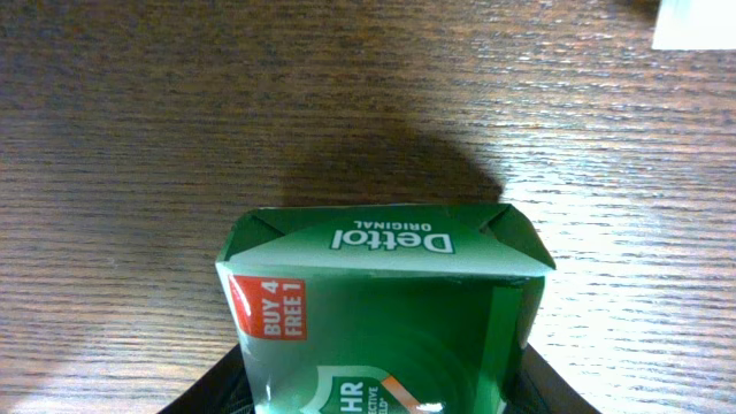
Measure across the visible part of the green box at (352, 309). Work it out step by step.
Physical span ≈ 4.9 cm
Opposite edges: (233, 311), (536, 308)
Span in pixels = √((536 - 233)² + (311 - 308)²) = 303 px
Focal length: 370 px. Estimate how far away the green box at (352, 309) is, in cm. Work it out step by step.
Depth = focal length · physical span / span in pixels = 370 · 4.9 / 303 = 6.0 cm
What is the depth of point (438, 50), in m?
0.069
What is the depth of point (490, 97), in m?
0.072
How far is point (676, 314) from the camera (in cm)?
9.3
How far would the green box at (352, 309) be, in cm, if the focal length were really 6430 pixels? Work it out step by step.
Depth = focal length · physical span / span in pixels = 6430 · 4.9 / 303 = 104.0 cm
